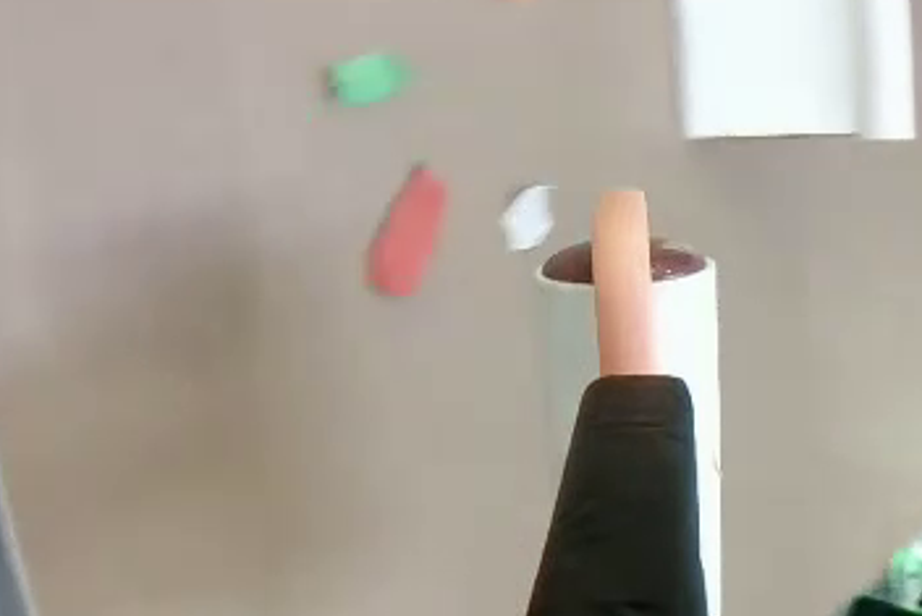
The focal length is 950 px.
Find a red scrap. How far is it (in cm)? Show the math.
Pixel: (407, 234)
Opposite edges: (383, 294), (431, 175)
Span in pixels = √((431 - 383)² + (294 - 175)²) = 128 px
Real span ≈ 4.9 cm
Distance from the camera = focal length · real span / span in pixels = 950 · 4.9 / 128 = 36.4 cm
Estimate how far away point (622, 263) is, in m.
0.168
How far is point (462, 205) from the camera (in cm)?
35.9
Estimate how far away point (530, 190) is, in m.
0.383
